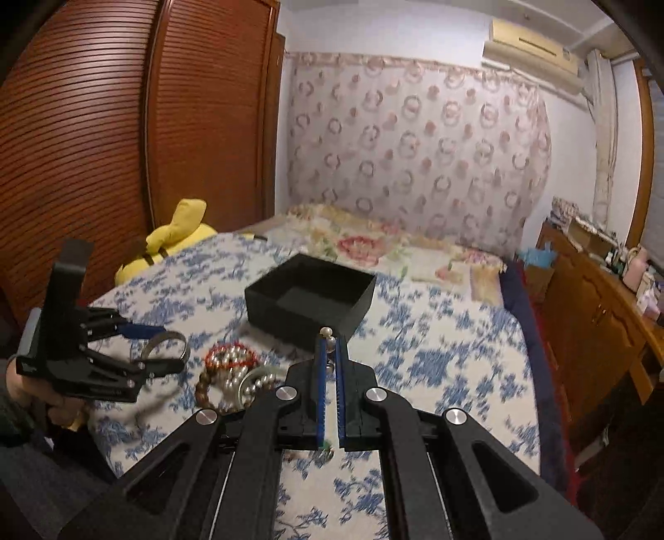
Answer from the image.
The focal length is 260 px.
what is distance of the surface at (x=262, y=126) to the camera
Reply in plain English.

That's 121.2 cm.

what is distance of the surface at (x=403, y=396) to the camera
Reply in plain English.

That's 24.9 cm.

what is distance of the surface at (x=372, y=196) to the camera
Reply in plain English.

That's 212.3 cm.

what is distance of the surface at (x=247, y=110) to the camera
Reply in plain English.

That's 107.0 cm.

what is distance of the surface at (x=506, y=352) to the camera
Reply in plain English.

That's 30.2 cm.

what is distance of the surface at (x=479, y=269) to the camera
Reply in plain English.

That's 114.0 cm.

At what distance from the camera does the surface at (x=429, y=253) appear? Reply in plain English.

The camera is 126.6 cm from the surface at (x=429, y=253).

